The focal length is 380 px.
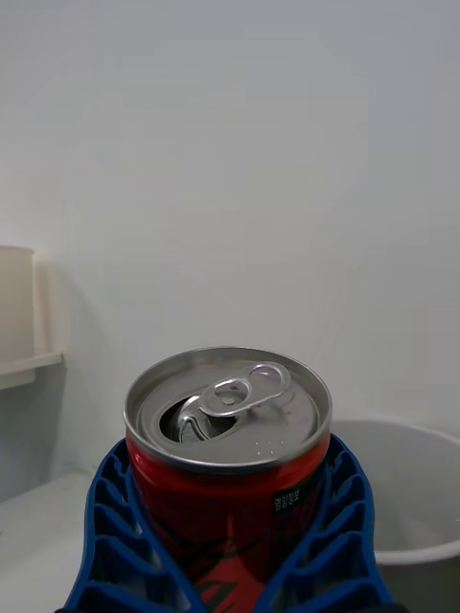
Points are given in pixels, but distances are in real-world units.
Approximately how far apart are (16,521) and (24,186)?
2.165 feet

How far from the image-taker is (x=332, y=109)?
1.243 ft

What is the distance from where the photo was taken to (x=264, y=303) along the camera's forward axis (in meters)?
0.461

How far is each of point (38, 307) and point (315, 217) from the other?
2.227 ft

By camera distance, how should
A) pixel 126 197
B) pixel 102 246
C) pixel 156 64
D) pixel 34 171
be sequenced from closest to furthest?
pixel 156 64 < pixel 126 197 < pixel 102 246 < pixel 34 171

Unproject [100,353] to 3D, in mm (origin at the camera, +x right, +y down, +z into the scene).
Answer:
(-245, 89, 716)

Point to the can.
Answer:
[229, 450]

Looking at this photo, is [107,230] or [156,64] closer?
[156,64]

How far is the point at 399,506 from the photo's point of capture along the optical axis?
1.146 feet

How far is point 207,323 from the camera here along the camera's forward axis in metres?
0.529

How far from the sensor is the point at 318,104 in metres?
0.387

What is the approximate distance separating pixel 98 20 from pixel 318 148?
0.477 meters

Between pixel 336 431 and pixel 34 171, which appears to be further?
pixel 34 171

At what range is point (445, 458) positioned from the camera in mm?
317

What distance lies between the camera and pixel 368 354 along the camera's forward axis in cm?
38.3

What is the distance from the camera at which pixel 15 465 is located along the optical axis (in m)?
1.010

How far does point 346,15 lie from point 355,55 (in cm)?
4.0

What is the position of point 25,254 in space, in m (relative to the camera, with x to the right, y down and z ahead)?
(-0.425, -0.111, 0.780)
